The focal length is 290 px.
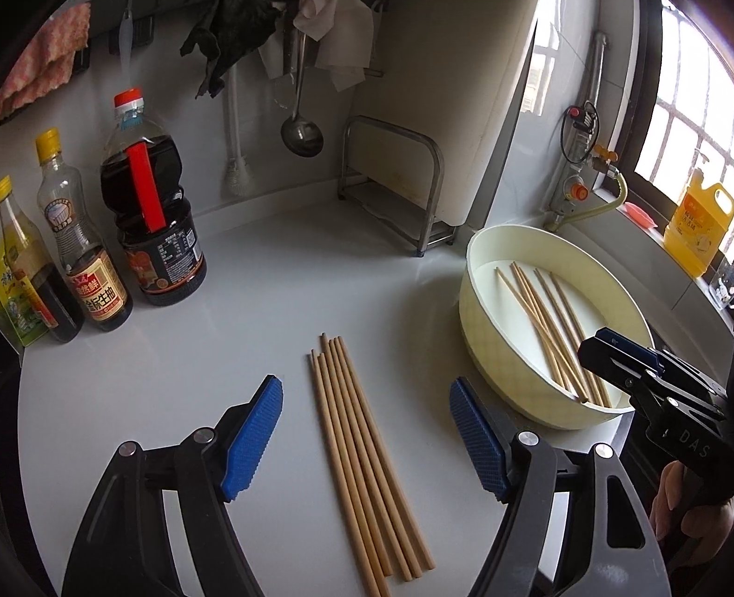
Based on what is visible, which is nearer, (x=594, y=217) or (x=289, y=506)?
(x=289, y=506)

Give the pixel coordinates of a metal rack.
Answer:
(393,180)

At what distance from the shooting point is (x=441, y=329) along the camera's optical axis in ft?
1.041

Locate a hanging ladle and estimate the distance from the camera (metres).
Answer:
(300, 130), 0.343 metres

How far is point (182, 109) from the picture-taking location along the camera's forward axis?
26.2 centimetres

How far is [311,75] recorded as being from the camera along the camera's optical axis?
330 mm

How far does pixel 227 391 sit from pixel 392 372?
16.2cm

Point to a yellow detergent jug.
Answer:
[701, 227]

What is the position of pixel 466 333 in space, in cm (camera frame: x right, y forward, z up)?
(10.1, 27.7, -3.5)

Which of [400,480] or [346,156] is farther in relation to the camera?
[346,156]

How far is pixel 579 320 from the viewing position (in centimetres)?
31.5

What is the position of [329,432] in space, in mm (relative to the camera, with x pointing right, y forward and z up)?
(-32, 218, -112)

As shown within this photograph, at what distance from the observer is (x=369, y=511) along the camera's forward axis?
174 mm

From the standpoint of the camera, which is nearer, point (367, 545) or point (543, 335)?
point (367, 545)

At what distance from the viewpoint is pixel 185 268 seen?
0.290 m

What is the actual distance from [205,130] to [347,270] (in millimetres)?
294

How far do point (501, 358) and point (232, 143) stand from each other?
440mm

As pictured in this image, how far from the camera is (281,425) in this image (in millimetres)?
222

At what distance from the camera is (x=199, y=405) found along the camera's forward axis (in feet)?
0.725

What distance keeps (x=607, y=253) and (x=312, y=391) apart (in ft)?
2.140
